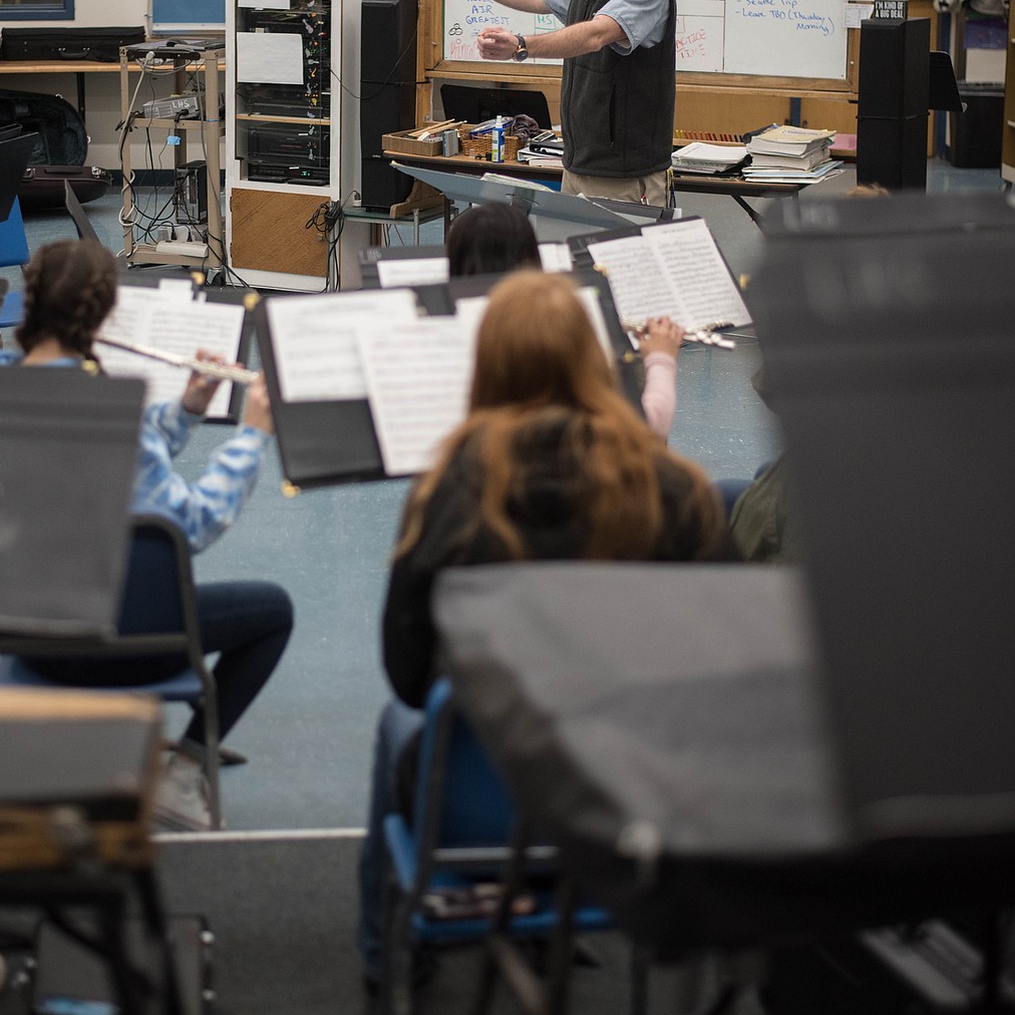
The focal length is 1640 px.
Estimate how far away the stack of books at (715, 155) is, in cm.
600.0
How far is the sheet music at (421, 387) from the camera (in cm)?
291.2
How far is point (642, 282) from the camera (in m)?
3.637
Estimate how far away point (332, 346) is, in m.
2.963
